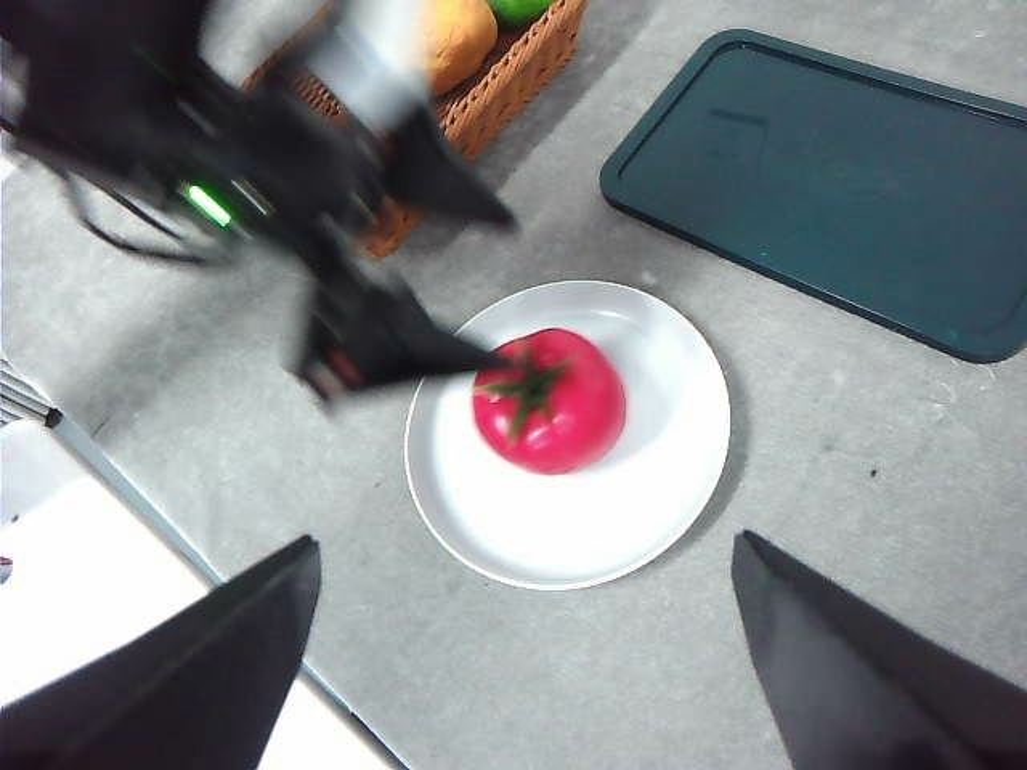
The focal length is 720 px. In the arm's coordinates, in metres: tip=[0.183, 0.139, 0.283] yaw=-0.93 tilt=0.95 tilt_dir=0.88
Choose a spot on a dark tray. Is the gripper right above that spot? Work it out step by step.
Dark tray: pixel (857, 183)
Spot straight below the gripper: (696, 722)
Error right in the image: about 0.128 m
Error up in the image: about 0.287 m
Image right, in the arm's axes = (cos(yaw), sin(yaw)) = (cos(-0.93), sin(-0.93)) = (0.598, -0.802)
Image up, in the arm's axes = (-sin(yaw), cos(yaw)) = (0.802, 0.598)
Move = error right * image right + error up * image up = 0.128 * (0.598, -0.802) + 0.287 * (0.802, 0.598) = (0.307, 0.069) m
Target = tip + move = (0.183, 0.139) + (0.307, 0.069) = (0.490, 0.208) m
Length of the move = sqrt(0.307^2 + 0.069^2) = 0.315 m
Lined up (within 0.02 m)? 0.315 >= 0.02, so no
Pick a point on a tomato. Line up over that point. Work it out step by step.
Tomato: pixel (551, 413)
Spot straight below the gripper: (696, 722)
Error right in the image: about -0.049 m
Error up in the image: about 0.136 m
Image right, in the arm's axes = (cos(yaw), sin(yaw)) = (cos(-0.93), sin(-0.93)) = (0.598, -0.802)
Image up, in the arm's axes = (-sin(yaw), cos(yaw)) = (0.802, 0.598)
Move = error right * image right + error up * image up = -0.049 * (0.598, -0.802) + 0.136 * (0.802, 0.598) = (0.080, 0.121) m
Target = tip + move = (0.183, 0.139) + (0.080, 0.121) = (0.263, 0.260) m
Length of the move = sqrt(0.080^2 + 0.121^2) = 0.145 m
Lined up before the move (within 0.02 m)? 0.145 >= 0.02, so no
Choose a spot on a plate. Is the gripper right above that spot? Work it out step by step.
Plate: pixel (583, 528)
Spot straight below the gripper: (696, 722)
Error right in the image: about -0.048 m
Error up in the image: about 0.094 m
Image right, in the arm's axes = (cos(yaw), sin(yaw)) = (cos(-0.93), sin(-0.93)) = (0.598, -0.802)
Image up, in the arm's axes = (-sin(yaw), cos(yaw)) = (0.802, 0.598)
Move = error right * image right + error up * image up = -0.048 * (0.598, -0.802) + 0.094 * (0.802, 0.598) = (0.047, 0.095) m
Target = tip + move = (0.183, 0.139) + (0.047, 0.095) = (0.230, 0.234) m
Length of the move = sqrt(0.047^2 + 0.095^2) = 0.106 m
Lined up (within 0.02 m)? 0.106 >= 0.02, so no
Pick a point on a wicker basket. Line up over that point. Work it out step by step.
Wicker basket: pixel (475, 111)
Spot straight below the gripper: (696, 722)
Error right in the image: about -0.089 m
Error up in the image: about 0.347 m
Image right, in the arm's axes = (cos(yaw), sin(yaw)) = (cos(-0.93), sin(-0.93)) = (0.598, -0.802)
Image up, in the arm's axes = (-sin(yaw), cos(yaw)) = (0.802, 0.598)
Move = error right * image right + error up * image up = -0.089 * (0.598, -0.802) + 0.347 * (0.802, 0.598) = (0.225, 0.279) m
Target = tip + move = (0.183, 0.139) + (0.225, 0.279) = (0.408, 0.418) m
Length of the move = sqrt(0.225^2 + 0.279^2) = 0.358 m
Lined up before the move (within 0.02 m)? 0.358 >= 0.02, so no
